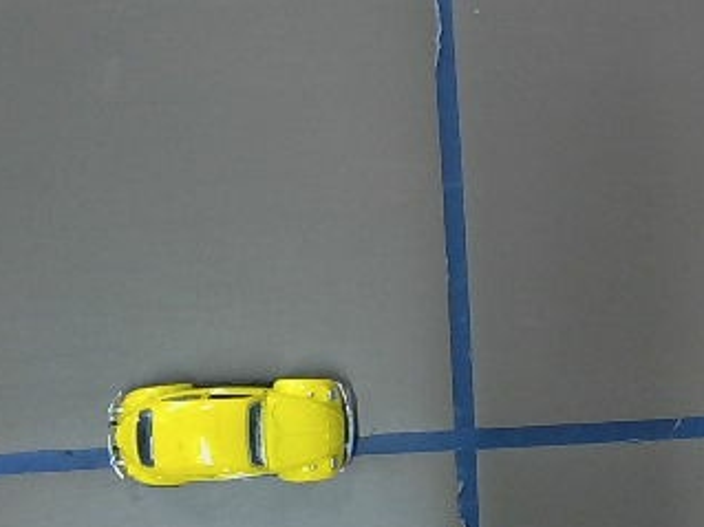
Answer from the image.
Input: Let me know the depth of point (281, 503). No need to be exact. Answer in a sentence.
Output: The depth of point (281, 503) is 0.49 meters.
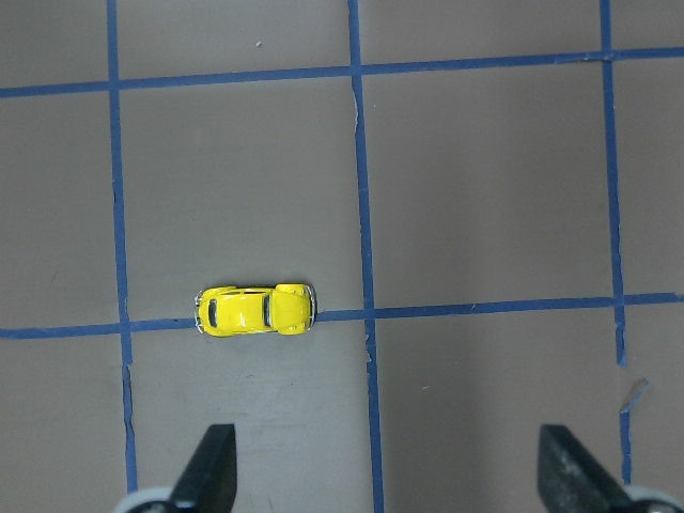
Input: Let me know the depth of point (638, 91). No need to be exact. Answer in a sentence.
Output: The depth of point (638, 91) is 0.48 meters.
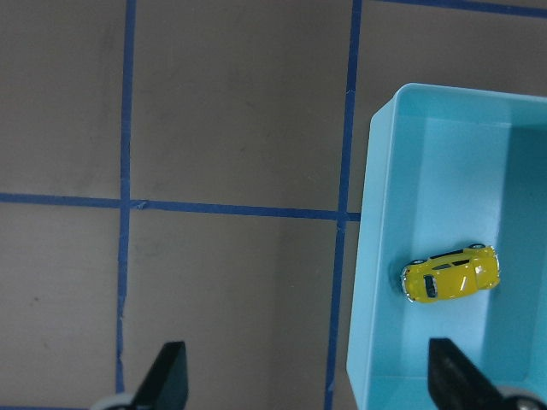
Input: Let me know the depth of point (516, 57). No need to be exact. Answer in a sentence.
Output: The depth of point (516, 57) is 0.44 meters.
